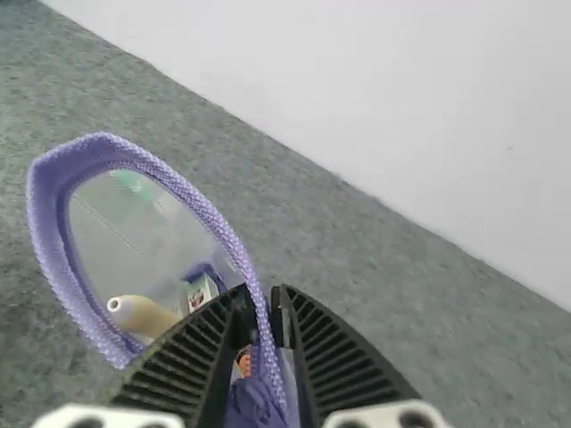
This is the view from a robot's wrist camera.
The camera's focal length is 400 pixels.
What's the extra depth of the spot at pixel (176, 331) beyond the spot at pixel (192, 415)? I need it in centimeters. Roughly is fine. Use a full sentence.
Answer: The range offset of the spot at pixel (176, 331) beyond the spot at pixel (192, 415) is 2 centimeters.
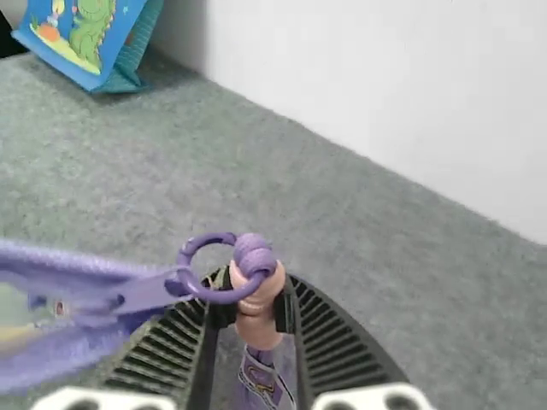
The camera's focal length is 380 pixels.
What's the extra depth of the spot at pixel (153, 209) beyond the spot at pixel (187, 331)? I need it in centimeters. Roughly is fine. Use a full sentence.
Answer: The range offset of the spot at pixel (153, 209) beyond the spot at pixel (187, 331) is 27 centimeters.
